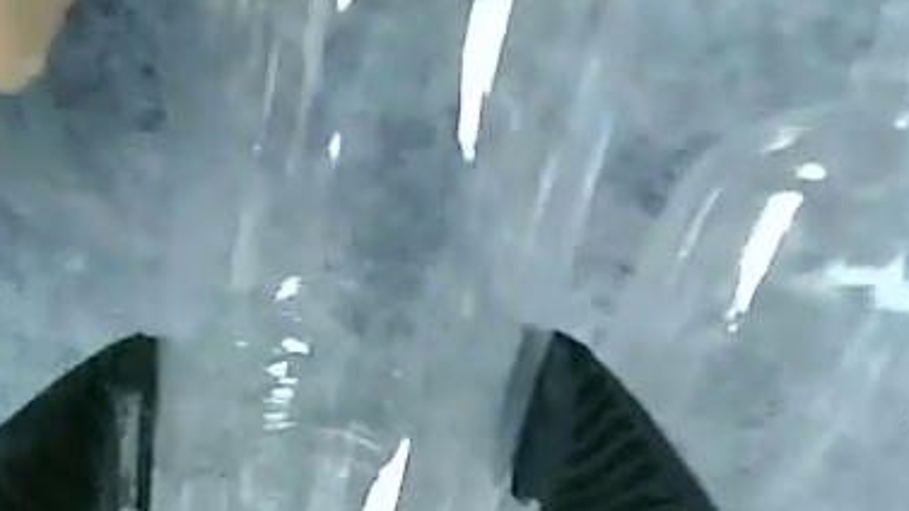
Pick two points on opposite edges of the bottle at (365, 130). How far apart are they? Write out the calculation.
Real span ≈ 4.9 cm
Edges: (185, 111), (600, 156)
Apparent span = √((600 - 185)² + (156 - 111)²) = 417 px
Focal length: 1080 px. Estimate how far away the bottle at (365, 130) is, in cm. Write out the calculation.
Distance from the camera = focal length · real span / apparent span = 1080 · 4.9 / 417 = 12.7 cm
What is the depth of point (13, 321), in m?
0.14
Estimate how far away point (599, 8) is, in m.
0.12
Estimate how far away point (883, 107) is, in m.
0.12
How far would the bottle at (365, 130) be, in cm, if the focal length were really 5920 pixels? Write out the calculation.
Distance from the camera = focal length · real span / apparent span = 5920 · 4.9 / 417 = 69.6 cm
